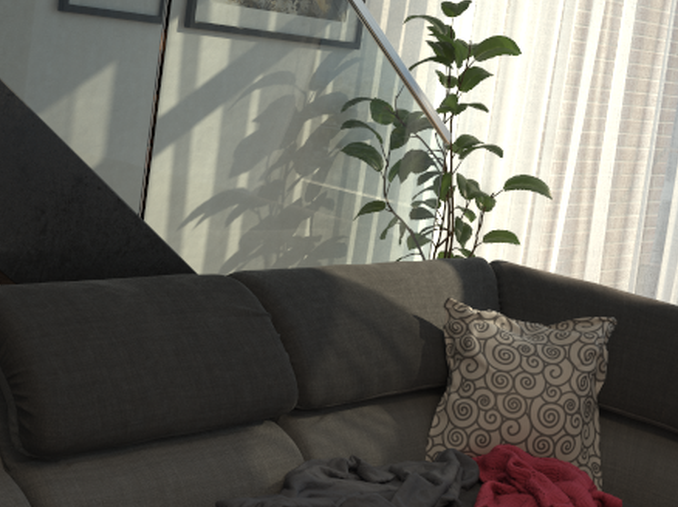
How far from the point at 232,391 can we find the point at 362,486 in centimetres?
33

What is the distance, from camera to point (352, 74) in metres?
3.29

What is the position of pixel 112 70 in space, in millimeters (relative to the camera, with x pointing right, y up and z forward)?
(-453, 367, 2730)

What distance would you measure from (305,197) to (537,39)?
6.92 ft

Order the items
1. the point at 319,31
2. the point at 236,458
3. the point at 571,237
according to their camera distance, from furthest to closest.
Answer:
the point at 571,237 → the point at 319,31 → the point at 236,458

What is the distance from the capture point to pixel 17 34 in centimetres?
254

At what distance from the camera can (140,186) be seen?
2.85 metres

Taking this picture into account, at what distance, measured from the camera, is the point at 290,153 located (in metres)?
3.18

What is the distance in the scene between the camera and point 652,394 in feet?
9.99

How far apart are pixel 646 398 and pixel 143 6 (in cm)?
138

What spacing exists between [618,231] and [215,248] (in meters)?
2.36

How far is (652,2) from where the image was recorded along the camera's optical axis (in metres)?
4.85

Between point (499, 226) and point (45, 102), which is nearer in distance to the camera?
point (45, 102)

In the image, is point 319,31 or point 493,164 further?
point 493,164

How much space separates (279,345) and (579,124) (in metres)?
2.56

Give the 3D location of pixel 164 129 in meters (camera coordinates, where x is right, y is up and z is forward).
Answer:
(-0.36, 0.26, 2.87)

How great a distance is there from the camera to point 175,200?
294cm

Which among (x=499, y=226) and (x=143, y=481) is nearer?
(x=143, y=481)

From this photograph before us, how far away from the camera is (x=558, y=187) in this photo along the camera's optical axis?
522 cm

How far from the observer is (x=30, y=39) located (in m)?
2.56

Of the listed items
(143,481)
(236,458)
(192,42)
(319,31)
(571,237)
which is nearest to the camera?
(143,481)

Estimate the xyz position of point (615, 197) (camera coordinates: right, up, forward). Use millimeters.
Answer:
(1002, 206, 4970)

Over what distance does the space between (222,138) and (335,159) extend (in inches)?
15.5
